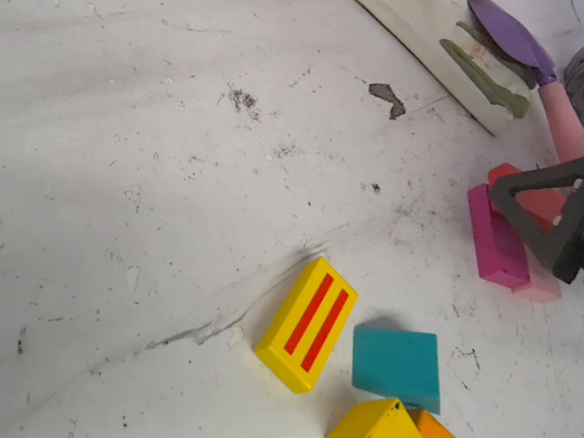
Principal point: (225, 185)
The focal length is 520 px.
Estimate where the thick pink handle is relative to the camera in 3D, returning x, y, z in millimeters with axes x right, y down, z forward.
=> (277, -36, 413)
